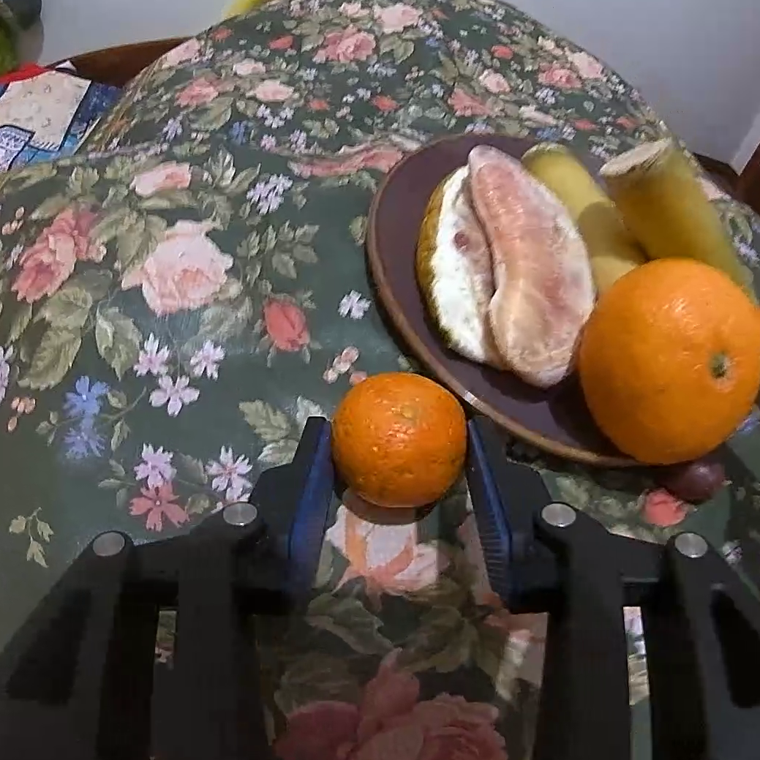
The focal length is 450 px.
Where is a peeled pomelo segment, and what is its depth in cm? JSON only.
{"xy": [545, 298], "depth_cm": 15.7}
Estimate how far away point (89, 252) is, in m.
0.15
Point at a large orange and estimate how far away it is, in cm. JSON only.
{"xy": [671, 347], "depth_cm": 10.9}
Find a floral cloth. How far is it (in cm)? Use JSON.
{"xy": [118, 330], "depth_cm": 13.6}
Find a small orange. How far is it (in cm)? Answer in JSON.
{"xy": [399, 430], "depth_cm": 10.8}
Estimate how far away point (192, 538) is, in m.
0.07
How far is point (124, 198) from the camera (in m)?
0.18
